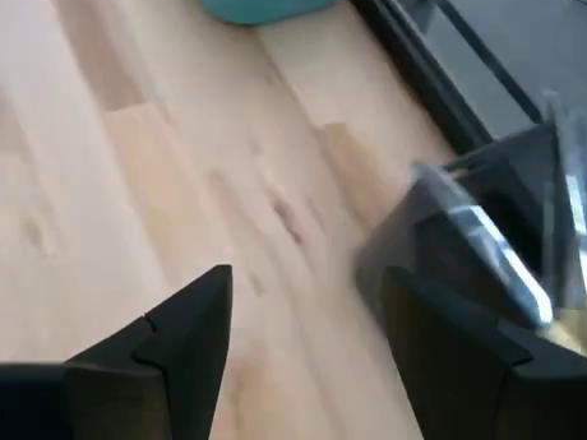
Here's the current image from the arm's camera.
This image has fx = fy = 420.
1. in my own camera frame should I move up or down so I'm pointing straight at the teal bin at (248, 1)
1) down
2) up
2
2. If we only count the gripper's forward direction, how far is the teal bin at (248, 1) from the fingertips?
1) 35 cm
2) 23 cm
2
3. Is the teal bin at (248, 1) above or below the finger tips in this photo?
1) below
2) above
2
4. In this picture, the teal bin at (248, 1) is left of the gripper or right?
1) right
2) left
2
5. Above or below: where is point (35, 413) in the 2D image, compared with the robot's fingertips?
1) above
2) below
2
